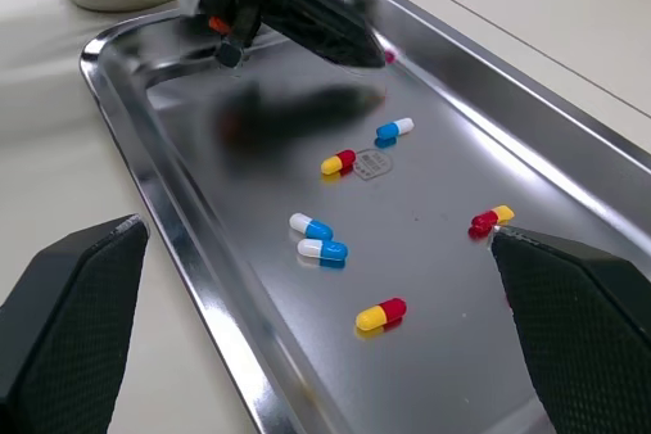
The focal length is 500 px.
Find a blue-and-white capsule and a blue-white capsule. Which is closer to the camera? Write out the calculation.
Blue-and-white capsule: at (401, 127), depth ≈ 27.8 cm
Blue-white capsule: at (331, 251), depth ≈ 21.1 cm
Depths: 21.1 < 27.8
Closer to the camera: blue-white capsule
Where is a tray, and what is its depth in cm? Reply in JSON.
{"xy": [420, 414], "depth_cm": 17.5}
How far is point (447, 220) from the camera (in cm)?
24.0
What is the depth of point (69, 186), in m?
0.243
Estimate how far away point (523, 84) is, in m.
0.270
